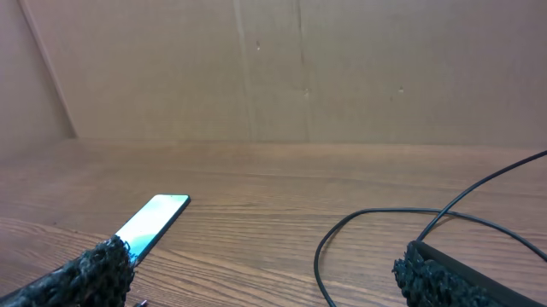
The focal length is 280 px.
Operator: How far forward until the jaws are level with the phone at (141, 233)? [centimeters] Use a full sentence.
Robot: Measured along the approach axis, the fingertips are short of the phone at (141, 233) by 25.0 cm.
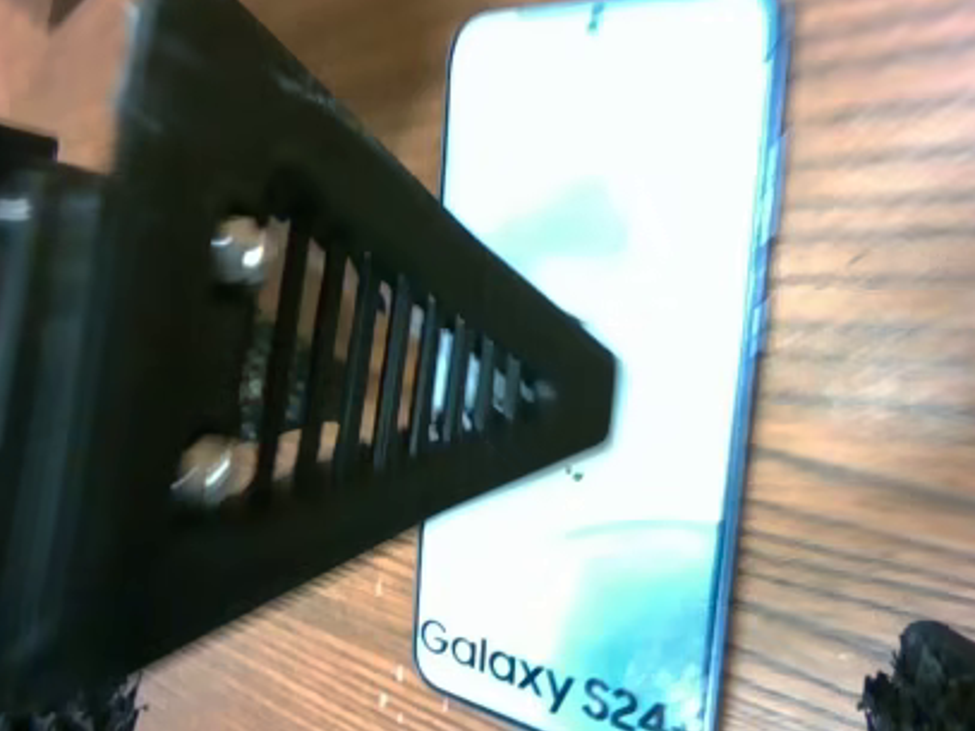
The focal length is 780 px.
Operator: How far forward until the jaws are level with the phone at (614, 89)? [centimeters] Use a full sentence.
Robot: Measured along the approach axis, the fingertips are short of the phone at (614, 89) by 10.3 cm.
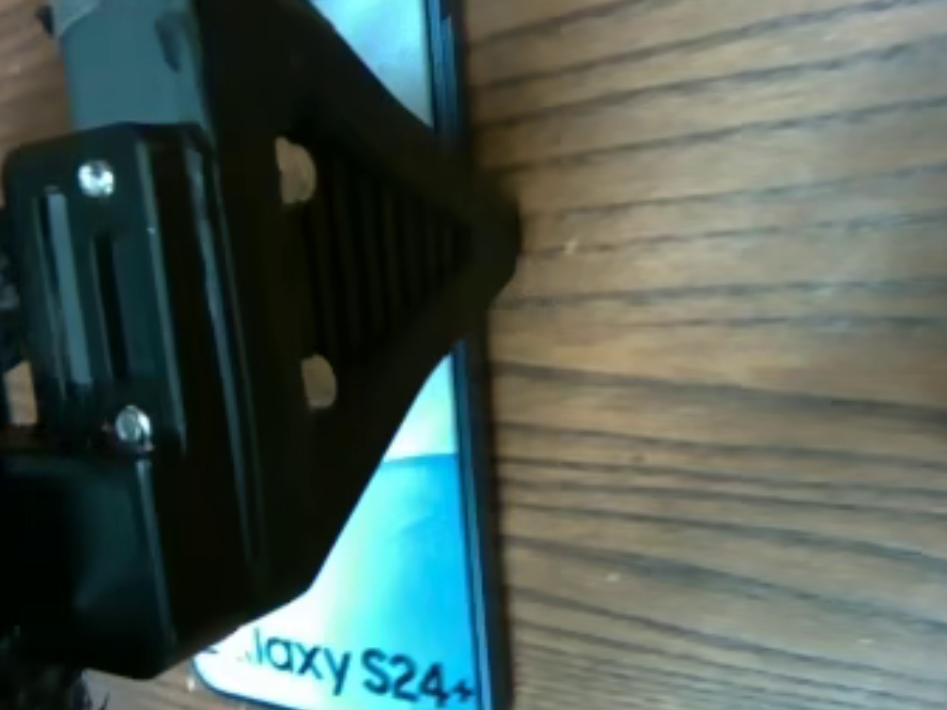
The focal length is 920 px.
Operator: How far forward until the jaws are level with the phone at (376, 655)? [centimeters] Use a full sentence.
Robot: Measured along the approach axis, the fingertips are short of the phone at (376, 655) by 6.2 cm.
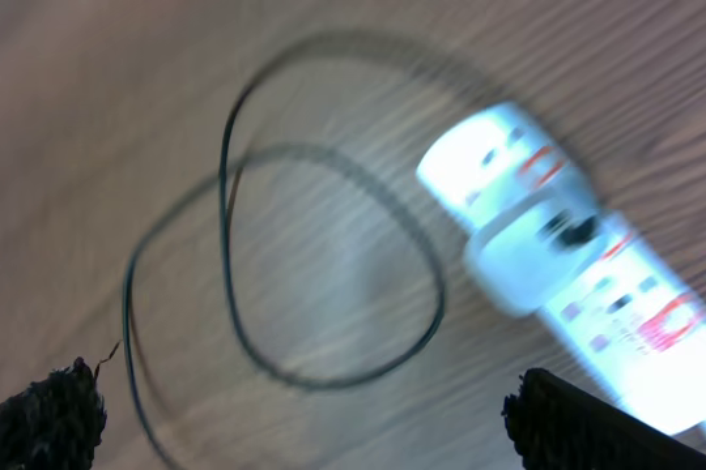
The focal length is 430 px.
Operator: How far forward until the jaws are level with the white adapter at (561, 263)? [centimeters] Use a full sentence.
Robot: Measured along the approach axis, the fingertips are short of the white adapter at (561, 263) by 11.5 cm.
